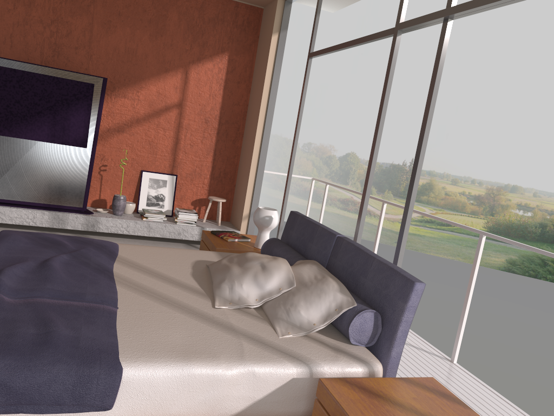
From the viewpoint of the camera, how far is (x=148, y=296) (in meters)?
2.50

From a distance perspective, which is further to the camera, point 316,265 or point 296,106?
point 296,106

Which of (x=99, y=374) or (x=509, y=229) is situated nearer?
(x=99, y=374)

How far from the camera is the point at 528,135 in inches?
786

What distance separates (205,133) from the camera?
635 centimetres

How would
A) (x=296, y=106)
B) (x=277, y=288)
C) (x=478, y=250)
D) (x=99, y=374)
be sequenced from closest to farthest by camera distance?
1. (x=99, y=374)
2. (x=277, y=288)
3. (x=478, y=250)
4. (x=296, y=106)

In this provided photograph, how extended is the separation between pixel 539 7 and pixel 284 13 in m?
18.3

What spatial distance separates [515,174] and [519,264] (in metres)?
3.80

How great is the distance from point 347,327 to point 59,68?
4.95 metres

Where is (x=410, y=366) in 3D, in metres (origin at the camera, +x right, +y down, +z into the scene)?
(0.94, 1.12, 3.38)

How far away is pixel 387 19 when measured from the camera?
2158 centimetres

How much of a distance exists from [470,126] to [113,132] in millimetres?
18195

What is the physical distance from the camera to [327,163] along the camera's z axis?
23.0 m

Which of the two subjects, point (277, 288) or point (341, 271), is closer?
point (277, 288)

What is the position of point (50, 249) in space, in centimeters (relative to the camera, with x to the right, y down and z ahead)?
(-136, 25, 288)

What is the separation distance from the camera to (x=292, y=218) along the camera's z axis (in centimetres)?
369

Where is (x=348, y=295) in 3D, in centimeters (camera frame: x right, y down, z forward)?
(36, 44, 243)

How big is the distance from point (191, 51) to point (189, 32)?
23cm

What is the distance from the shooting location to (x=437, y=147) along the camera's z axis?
21.2 meters

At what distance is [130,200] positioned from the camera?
6.19m

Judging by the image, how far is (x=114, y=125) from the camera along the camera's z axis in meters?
5.96

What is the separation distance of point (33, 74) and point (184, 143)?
6.18ft

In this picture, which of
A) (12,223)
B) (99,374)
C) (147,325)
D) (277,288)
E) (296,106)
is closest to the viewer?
(99,374)
